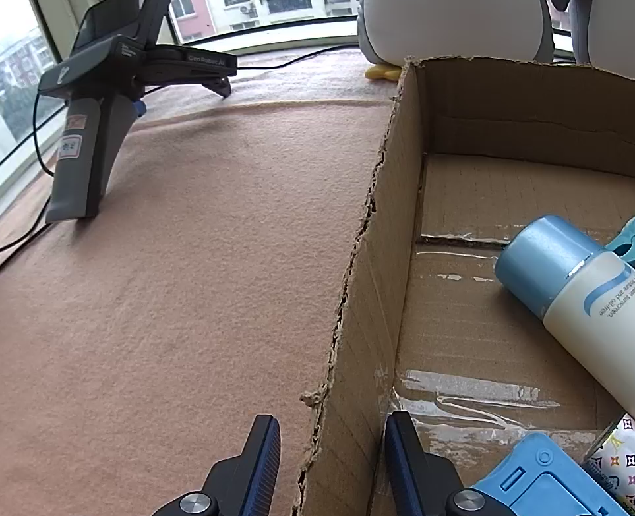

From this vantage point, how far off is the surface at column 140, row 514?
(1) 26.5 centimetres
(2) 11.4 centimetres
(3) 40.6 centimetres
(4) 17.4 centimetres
2
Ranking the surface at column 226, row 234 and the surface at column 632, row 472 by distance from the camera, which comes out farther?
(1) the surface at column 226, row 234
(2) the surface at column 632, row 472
1
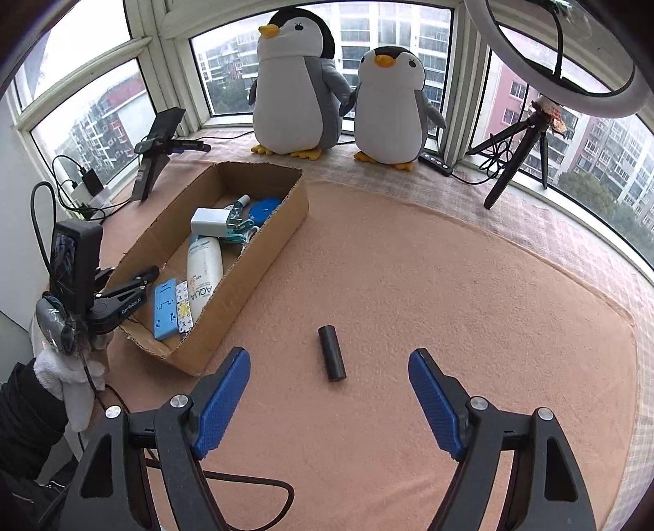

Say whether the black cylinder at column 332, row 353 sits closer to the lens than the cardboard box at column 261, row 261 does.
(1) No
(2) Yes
2
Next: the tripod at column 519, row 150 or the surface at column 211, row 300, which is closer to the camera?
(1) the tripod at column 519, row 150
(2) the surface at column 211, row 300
2
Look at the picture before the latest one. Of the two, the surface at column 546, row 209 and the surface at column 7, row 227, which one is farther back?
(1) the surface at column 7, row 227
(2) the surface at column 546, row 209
1
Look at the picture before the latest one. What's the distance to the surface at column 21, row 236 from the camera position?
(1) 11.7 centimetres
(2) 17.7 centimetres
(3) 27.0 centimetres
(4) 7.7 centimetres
3
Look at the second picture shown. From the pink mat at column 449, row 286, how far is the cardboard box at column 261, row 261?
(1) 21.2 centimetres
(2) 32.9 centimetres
1
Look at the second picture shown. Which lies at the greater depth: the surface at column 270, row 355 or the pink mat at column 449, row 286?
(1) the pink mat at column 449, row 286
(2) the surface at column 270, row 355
1
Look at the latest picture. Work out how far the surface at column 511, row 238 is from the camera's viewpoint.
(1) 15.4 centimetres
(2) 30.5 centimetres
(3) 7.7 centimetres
2
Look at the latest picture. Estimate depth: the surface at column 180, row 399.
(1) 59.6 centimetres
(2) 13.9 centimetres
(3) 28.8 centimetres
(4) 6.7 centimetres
4
